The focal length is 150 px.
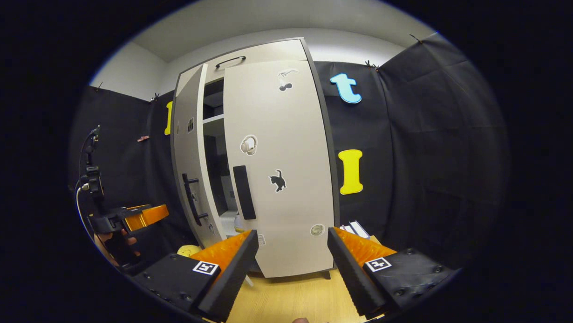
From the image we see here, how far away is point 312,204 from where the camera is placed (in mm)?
378

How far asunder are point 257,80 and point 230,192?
60.4 cm

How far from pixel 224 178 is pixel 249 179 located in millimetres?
429

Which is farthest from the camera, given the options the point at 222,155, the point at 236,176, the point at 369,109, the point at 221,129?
the point at 369,109

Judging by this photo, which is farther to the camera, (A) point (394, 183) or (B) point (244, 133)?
(A) point (394, 183)

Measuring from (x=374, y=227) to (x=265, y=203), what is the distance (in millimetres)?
1030

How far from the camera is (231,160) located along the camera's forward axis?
357 mm

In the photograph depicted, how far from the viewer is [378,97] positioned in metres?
0.86

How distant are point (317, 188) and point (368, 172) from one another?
27.63 inches

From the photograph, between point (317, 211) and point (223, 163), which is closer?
point (317, 211)

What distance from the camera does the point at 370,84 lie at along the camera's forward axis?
86.4cm

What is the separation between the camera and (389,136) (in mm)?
877

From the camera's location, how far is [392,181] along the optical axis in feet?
2.94

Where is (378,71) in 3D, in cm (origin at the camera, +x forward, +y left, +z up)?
(84.0, -74.9, 84.2)

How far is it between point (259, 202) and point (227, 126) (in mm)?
236

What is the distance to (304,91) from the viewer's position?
36.8cm

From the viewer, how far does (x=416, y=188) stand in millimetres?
678

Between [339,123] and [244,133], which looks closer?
[244,133]

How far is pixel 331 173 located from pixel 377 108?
2.824ft

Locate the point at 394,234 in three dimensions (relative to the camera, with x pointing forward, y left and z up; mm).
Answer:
(815, -849, -649)

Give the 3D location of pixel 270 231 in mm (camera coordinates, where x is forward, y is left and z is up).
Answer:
(374, 44, -222)

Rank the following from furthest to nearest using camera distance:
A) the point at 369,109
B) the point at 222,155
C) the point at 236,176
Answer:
the point at 369,109 → the point at 222,155 → the point at 236,176

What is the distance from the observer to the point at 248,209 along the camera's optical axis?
35.8cm
